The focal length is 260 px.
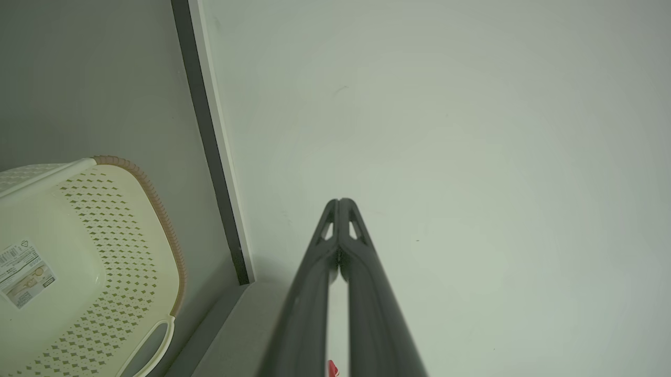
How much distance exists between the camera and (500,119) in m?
0.361
